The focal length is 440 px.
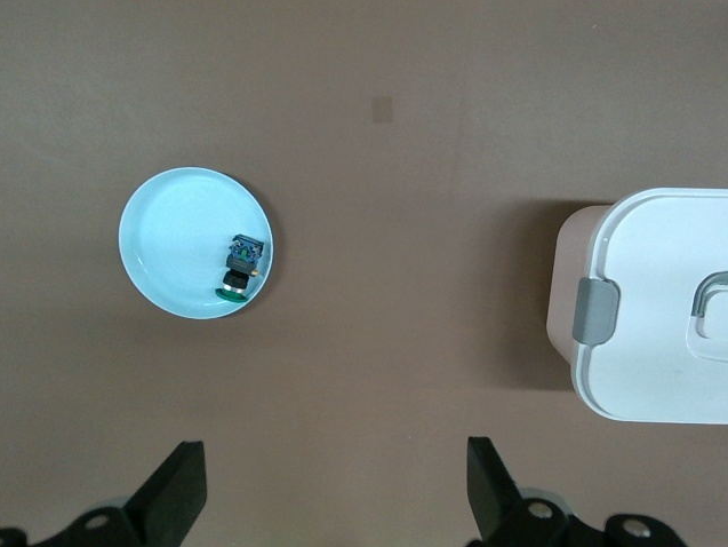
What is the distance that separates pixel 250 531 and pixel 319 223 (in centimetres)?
46.0

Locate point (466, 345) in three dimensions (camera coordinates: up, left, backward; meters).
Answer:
(-0.095, -0.137, -0.589)

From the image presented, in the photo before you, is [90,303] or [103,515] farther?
[90,303]

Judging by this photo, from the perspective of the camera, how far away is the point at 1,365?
581 mm

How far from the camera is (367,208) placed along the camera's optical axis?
0.551 m

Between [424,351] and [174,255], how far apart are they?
13.57 inches

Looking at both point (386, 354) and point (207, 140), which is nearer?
point (207, 140)

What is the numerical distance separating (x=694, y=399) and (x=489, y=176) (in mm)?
321

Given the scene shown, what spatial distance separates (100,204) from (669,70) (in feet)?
2.320

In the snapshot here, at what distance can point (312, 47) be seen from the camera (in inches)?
20.19

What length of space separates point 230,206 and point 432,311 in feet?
0.945

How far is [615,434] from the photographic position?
2.034 ft

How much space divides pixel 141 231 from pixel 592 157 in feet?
1.856

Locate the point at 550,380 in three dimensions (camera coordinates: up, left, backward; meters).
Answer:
(-0.147, -0.256, -0.602)

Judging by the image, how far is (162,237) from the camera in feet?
1.805

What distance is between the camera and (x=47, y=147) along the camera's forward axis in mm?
528

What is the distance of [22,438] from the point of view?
602 millimetres

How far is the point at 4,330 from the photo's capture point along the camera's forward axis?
0.572 m

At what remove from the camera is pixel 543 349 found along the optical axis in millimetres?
593

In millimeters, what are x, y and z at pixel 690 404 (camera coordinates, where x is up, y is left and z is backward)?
(-130, -326, -434)

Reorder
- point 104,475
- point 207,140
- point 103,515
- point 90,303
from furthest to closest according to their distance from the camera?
point 104,475 → point 90,303 → point 207,140 → point 103,515

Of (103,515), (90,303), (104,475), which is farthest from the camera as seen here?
(104,475)

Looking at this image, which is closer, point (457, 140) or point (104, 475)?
point (457, 140)
